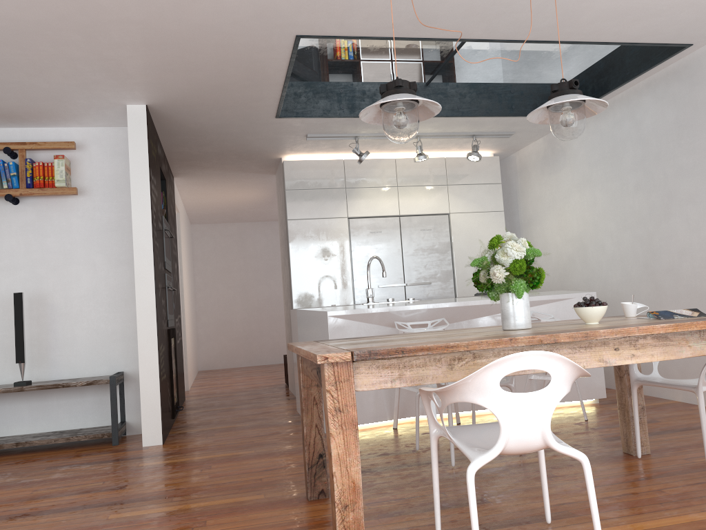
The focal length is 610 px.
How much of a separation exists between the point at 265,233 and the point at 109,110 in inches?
243

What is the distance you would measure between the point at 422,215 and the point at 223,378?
13.2ft

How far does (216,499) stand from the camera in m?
2.99

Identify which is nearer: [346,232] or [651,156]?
[651,156]

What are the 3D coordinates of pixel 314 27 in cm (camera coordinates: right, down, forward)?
(-22, -137, 352)

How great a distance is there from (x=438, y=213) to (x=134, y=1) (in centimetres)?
413

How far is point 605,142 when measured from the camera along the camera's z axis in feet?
17.5

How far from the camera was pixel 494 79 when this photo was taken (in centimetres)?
541

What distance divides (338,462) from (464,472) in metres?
1.26

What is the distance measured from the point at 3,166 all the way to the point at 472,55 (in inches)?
148

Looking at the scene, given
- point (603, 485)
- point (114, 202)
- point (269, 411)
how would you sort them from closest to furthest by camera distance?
point (603, 485), point (114, 202), point (269, 411)

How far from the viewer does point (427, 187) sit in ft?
21.6

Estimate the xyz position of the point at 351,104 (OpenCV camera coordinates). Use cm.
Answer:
(-1, -137, 521)

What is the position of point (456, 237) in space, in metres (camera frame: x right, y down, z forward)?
(1.11, -0.29, 6.61)

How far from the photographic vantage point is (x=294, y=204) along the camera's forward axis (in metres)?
6.28

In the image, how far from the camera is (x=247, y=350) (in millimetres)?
10570

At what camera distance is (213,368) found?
34.2ft

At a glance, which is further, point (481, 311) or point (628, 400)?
point (481, 311)

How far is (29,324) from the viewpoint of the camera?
15.7 ft

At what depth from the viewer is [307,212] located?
20.7 ft

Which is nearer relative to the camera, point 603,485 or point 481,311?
point 603,485

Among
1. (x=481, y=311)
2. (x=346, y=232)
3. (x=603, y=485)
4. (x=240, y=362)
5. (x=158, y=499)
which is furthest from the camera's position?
(x=240, y=362)

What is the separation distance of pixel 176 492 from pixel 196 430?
1.73 metres
